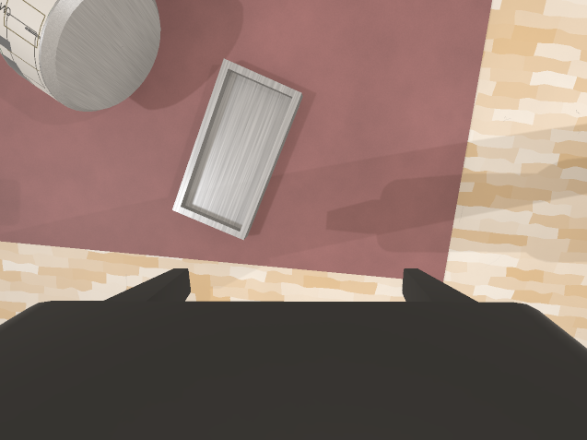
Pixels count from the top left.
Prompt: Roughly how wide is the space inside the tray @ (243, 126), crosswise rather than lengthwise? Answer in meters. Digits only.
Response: 0.048

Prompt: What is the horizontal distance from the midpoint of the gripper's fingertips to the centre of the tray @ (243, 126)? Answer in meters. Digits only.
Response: 0.080

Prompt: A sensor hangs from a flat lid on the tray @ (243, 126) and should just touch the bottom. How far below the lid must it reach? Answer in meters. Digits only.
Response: 0.008

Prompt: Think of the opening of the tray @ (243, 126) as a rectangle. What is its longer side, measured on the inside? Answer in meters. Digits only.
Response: 0.104

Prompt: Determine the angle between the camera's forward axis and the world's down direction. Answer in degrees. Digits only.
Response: 12

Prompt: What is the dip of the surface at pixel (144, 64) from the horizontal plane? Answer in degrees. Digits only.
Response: 90

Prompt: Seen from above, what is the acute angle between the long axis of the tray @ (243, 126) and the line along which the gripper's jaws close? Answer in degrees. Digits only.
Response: 67

